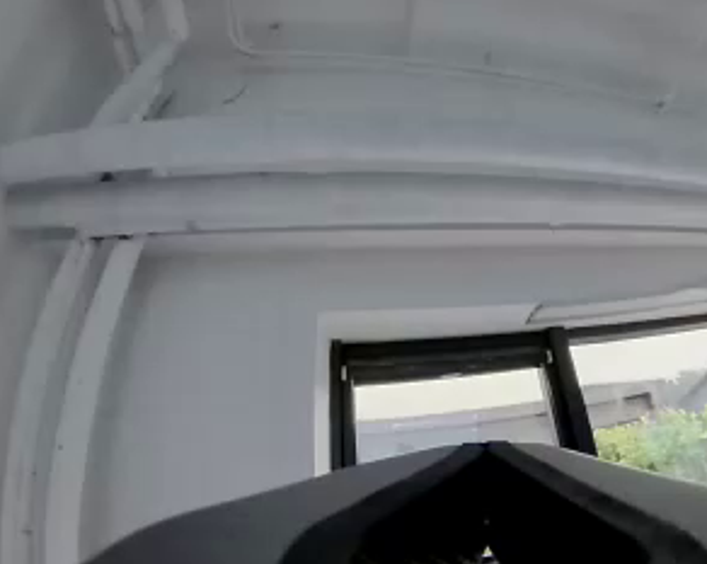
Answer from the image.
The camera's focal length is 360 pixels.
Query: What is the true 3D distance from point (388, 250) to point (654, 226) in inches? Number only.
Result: 42.6
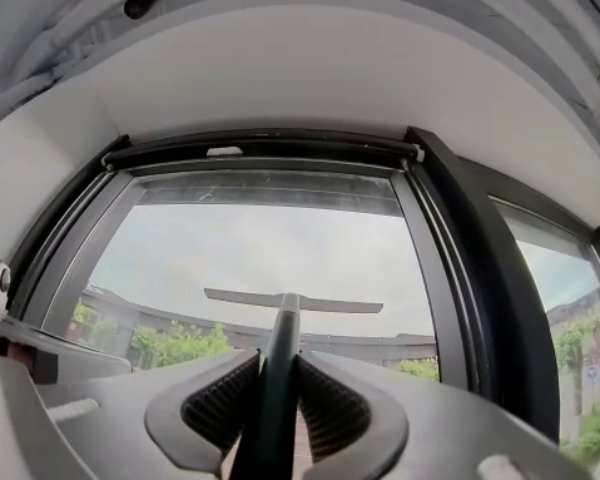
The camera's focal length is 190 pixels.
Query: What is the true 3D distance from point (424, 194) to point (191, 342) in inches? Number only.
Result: 18.6
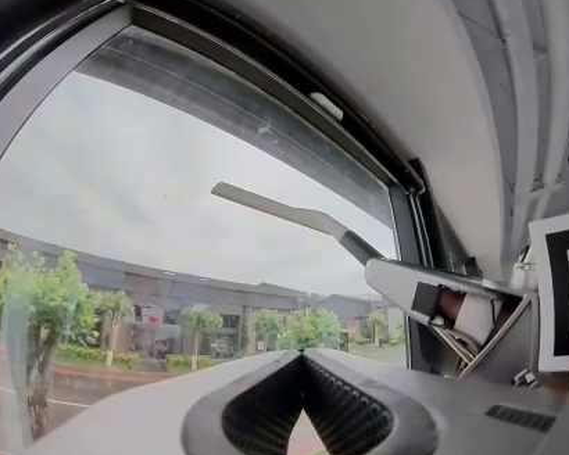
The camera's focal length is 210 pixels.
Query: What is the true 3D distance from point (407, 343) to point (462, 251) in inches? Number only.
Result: 56.9
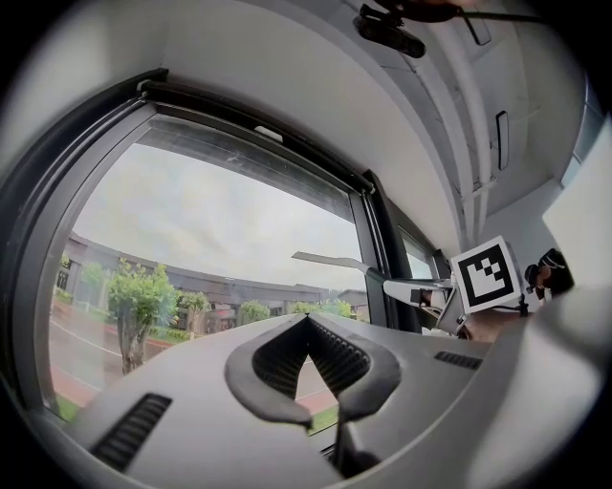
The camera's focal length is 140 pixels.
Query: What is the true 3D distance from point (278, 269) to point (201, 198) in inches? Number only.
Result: 9.5
